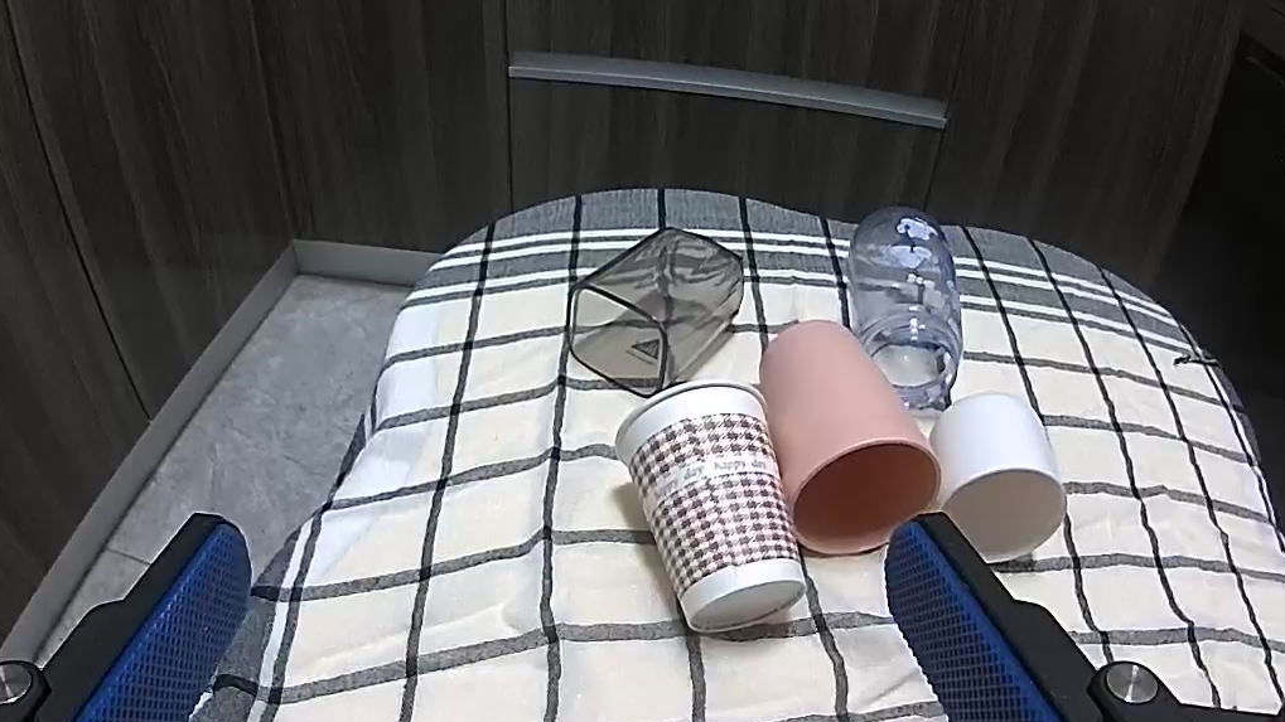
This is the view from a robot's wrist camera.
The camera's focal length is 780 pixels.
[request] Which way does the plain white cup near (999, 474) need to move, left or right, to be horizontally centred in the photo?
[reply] left
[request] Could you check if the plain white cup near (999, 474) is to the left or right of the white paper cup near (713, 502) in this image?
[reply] right
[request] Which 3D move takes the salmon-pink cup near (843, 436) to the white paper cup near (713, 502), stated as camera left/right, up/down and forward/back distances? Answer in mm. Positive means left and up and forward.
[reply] [+59, -23, -13]
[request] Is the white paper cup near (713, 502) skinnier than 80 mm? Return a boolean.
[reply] true
